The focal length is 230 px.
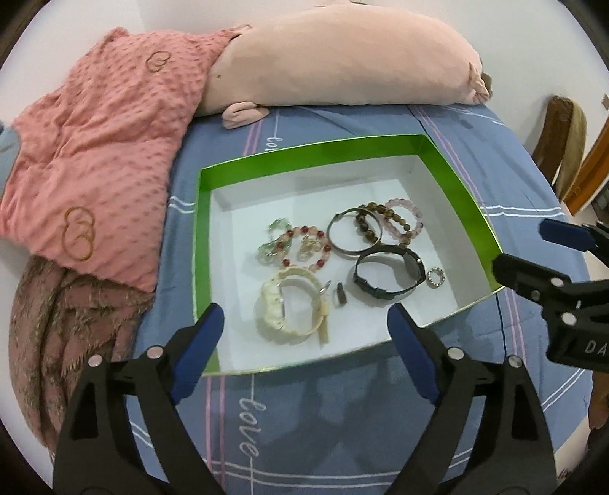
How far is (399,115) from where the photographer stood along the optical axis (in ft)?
1.264

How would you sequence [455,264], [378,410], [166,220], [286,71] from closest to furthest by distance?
1. [378,410]
2. [455,264]
3. [166,220]
4. [286,71]

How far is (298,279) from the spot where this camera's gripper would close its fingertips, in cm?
11.1

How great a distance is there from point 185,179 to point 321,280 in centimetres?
25.1

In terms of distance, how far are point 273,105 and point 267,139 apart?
3.84 inches

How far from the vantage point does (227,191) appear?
0.266m

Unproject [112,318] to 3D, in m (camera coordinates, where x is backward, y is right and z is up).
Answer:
(-0.192, -0.222, -0.087)

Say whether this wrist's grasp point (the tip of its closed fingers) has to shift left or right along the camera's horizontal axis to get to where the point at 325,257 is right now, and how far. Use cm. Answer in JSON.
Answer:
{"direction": "right", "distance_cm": 2.3}

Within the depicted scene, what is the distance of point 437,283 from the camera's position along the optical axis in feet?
0.734

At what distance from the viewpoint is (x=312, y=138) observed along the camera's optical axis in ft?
1.156

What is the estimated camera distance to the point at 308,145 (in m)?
0.235

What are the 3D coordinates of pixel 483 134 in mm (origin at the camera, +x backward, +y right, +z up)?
(-363, 397, 239)

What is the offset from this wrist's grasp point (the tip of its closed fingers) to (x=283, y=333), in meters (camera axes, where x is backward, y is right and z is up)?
(-0.084, -0.019, -0.052)

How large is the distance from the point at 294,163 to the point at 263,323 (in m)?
0.174

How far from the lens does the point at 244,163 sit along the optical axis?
0.779 ft

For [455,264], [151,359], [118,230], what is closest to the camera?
[151,359]

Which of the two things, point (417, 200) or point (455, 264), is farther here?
point (417, 200)

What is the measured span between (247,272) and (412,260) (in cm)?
17.3

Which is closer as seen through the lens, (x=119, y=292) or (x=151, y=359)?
(x=151, y=359)

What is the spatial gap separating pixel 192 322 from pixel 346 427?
19.1 centimetres

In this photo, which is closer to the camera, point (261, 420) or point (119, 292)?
point (261, 420)

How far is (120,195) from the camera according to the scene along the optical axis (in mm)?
210

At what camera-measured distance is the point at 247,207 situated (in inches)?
11.34

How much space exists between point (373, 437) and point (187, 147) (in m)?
0.492

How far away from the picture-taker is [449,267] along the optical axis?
235 millimetres

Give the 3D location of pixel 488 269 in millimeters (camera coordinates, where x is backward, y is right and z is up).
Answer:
(-185, 188, -27)

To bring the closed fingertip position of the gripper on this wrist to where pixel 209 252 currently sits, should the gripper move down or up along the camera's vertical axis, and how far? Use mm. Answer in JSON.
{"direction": "up", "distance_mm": 26}
